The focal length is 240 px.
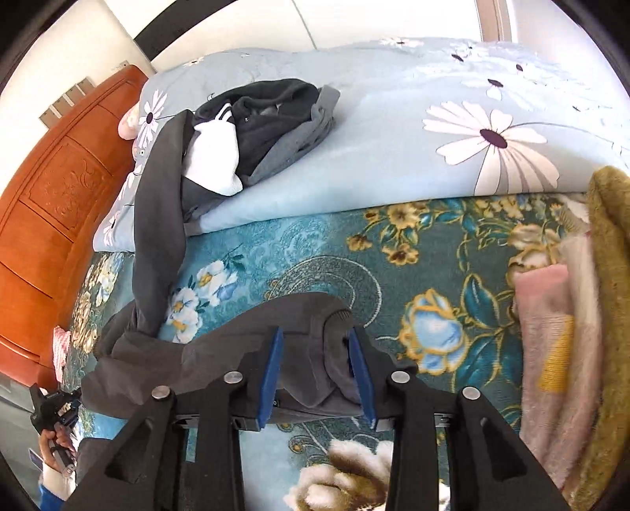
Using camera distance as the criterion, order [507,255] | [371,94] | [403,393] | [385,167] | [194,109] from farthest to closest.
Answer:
[194,109], [371,94], [385,167], [507,255], [403,393]

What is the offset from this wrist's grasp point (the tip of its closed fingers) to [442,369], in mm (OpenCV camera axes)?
(121, 58, 61)

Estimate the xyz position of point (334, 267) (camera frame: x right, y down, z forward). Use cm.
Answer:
(2.6, -0.3, 29.1)

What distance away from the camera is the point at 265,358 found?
0.288 feet

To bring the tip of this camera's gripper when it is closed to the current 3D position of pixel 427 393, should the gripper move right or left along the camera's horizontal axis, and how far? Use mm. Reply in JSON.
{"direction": "right", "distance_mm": 36}

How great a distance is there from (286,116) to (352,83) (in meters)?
0.293

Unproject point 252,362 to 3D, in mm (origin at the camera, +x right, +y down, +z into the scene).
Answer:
(-23, 36, 86)

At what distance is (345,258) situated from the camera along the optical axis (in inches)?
11.42

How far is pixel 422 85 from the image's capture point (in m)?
0.344

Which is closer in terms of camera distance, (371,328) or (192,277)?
(371,328)

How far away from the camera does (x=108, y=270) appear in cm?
59.0

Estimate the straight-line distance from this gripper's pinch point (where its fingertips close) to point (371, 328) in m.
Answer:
0.126

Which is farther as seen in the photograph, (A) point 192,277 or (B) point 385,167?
(A) point 192,277

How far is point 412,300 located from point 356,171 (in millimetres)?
178

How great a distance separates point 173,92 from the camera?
0.620 m

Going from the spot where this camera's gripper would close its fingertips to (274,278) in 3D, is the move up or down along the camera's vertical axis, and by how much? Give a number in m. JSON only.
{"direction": "up", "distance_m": 0.025}

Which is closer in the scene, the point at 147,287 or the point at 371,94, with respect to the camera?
the point at 147,287

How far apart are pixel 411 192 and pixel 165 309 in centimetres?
43.8

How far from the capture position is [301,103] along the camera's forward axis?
327 mm

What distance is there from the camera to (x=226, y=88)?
2.168 feet

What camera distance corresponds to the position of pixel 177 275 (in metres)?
0.415

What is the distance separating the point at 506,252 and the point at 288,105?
38.3cm

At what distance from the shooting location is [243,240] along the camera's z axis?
0.378 metres

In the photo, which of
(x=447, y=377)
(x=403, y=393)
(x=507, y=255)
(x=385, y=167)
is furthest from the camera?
(x=385, y=167)

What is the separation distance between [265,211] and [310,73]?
0.645m

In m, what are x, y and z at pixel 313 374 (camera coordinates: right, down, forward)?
(0.000, 0.077, 0.165)

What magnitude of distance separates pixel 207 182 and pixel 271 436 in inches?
13.98
